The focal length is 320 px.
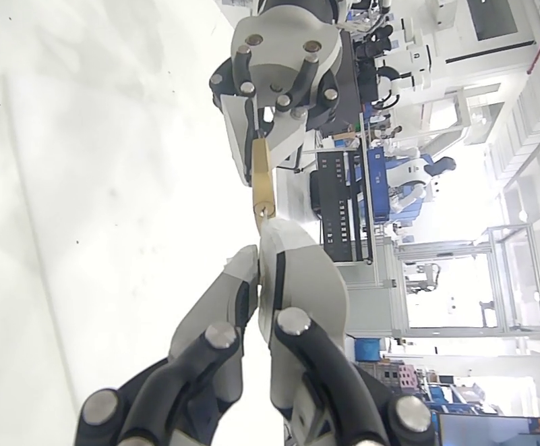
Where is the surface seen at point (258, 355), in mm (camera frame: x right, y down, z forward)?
(-17, 221, 522)

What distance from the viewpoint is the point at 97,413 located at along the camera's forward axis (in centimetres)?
6.4

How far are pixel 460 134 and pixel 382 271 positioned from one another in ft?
13.966

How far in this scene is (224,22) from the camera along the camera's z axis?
558mm

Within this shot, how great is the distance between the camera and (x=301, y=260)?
10.7 centimetres

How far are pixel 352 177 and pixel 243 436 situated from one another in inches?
117.02

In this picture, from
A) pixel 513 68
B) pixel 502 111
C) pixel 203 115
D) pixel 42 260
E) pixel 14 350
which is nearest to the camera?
pixel 14 350

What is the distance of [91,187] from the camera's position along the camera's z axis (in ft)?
0.863

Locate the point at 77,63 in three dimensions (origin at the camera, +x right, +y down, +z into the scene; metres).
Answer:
(-0.166, -0.140, 0.270)

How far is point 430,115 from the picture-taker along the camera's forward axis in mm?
5898

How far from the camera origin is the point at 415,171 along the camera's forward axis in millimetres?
3631

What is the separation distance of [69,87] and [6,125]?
0.232 feet

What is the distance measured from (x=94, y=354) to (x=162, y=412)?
0.227 metres

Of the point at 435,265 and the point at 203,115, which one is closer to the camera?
the point at 203,115

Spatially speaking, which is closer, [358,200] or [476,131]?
[358,200]

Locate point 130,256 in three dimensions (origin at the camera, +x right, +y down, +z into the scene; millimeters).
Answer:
(-131, 32, 292)

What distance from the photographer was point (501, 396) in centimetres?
437.0

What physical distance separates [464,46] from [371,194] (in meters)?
4.258

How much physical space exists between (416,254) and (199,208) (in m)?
3.064

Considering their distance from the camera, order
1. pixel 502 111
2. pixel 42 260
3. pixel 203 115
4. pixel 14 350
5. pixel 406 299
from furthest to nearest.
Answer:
1. pixel 502 111
2. pixel 406 299
3. pixel 203 115
4. pixel 42 260
5. pixel 14 350

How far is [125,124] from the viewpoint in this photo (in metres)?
0.312

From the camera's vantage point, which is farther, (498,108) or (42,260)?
(498,108)

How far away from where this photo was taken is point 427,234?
5766 millimetres
